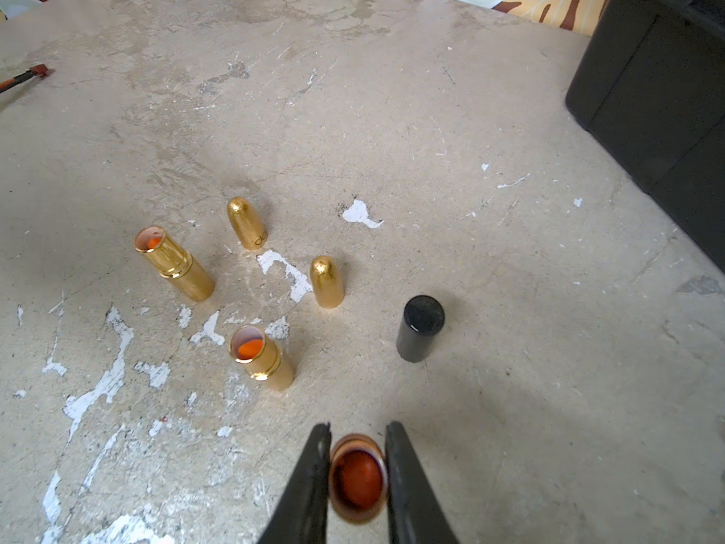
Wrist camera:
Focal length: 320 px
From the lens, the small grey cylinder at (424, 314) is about 15.4 cm away.
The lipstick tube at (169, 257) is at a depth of 17.5 cm.
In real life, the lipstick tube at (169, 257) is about 5.8 cm long.
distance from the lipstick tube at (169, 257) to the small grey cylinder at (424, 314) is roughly 13.9 cm
